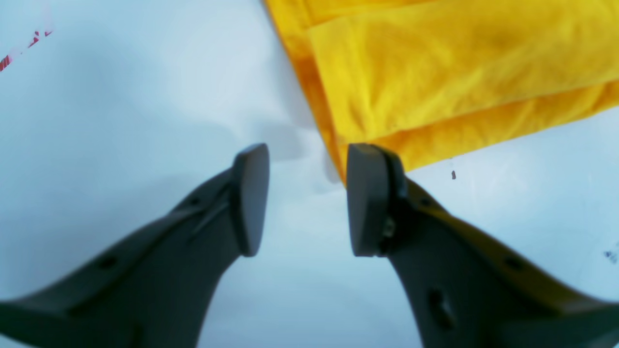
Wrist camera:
the spot at pixel (75, 176) depth (from camera):
190 millimetres.
the spot at pixel (594, 101) depth (from camera):
143 millimetres.
the spot at pixel (420, 208) depth (from camera):
78 millimetres.
the spot at pixel (617, 284) depth (from camera):
159 millimetres.
the spot at pixel (489, 97) depth (from camera):
141 millimetres.
the spot at pixel (583, 208) depth (from camera):
155 millimetres.
